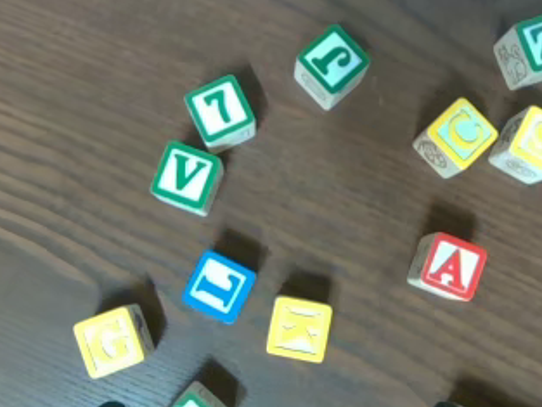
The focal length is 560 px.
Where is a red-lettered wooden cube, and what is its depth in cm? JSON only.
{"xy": [447, 264], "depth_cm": 29.9}
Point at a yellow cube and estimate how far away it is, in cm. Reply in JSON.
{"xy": [300, 316], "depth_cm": 29.5}
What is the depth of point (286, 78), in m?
0.34
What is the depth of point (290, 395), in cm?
32.2
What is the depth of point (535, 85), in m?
0.34
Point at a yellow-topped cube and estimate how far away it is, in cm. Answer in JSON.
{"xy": [454, 141], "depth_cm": 30.3}
